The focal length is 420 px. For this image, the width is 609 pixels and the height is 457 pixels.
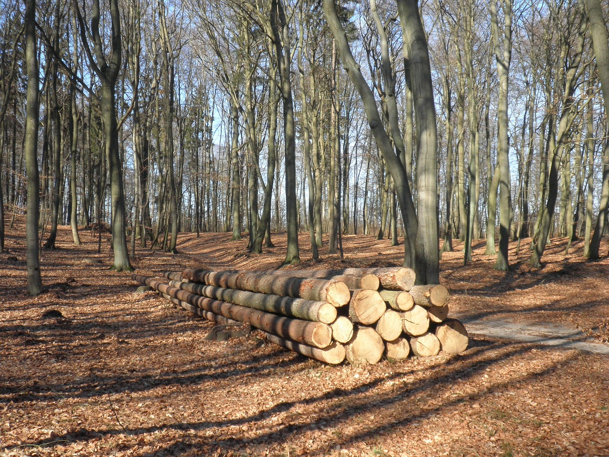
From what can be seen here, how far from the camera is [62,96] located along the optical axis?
22953 millimetres

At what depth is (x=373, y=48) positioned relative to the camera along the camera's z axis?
631 inches

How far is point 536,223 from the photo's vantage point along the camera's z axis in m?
15.6

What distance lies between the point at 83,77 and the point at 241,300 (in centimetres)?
1673

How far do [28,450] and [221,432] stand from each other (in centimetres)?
145

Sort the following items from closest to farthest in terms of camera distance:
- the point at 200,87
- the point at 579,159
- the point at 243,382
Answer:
1. the point at 243,382
2. the point at 579,159
3. the point at 200,87

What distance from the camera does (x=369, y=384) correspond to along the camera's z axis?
15.8 ft

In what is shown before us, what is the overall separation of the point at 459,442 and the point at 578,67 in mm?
14111

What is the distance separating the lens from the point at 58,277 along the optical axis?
11.2m

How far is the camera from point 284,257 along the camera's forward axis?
16656 mm

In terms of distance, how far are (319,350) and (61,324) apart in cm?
479

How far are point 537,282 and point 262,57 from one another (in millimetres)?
15625

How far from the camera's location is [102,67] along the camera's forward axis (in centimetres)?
1248

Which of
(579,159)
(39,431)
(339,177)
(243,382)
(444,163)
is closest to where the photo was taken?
(39,431)

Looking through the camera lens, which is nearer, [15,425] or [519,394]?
[15,425]

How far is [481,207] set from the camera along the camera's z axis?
46.3 metres

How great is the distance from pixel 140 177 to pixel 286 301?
53.6 ft

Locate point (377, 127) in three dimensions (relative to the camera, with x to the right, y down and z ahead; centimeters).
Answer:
(136, -188, 784)

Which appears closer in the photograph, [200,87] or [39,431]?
[39,431]

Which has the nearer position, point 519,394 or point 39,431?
point 39,431

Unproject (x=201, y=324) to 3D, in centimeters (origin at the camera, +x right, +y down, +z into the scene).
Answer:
(-203, 190, 827)

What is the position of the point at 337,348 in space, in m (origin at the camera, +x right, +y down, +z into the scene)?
(0.41, 1.52, 5.32)

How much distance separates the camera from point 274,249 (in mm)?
20891
